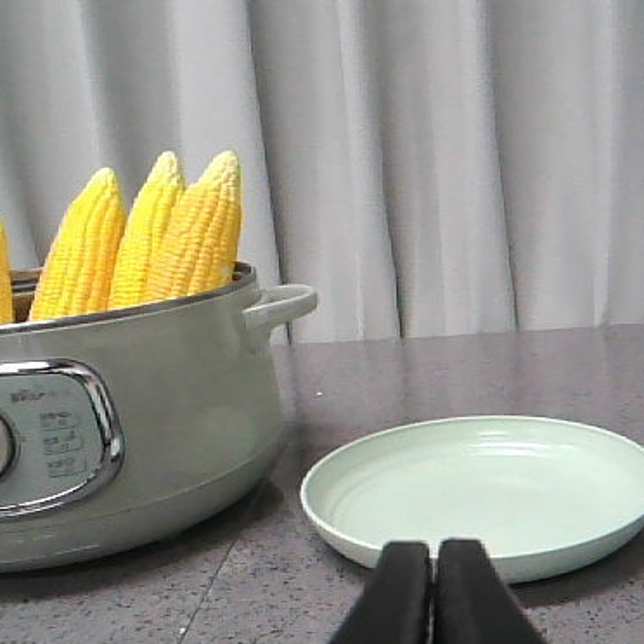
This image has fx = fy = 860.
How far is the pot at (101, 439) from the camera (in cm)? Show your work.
Real size ≈ 12.1 cm
Edge pixels: (77, 317), (123, 549)
Size in the image = √((123 − 77)² + (549 − 317)²) = 237 px
Distance = focal length × real size / size in the image = 860 × 12.1 / 237 = 43.9 cm
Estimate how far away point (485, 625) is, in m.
0.092
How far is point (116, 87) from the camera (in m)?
0.873
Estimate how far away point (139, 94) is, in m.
0.885
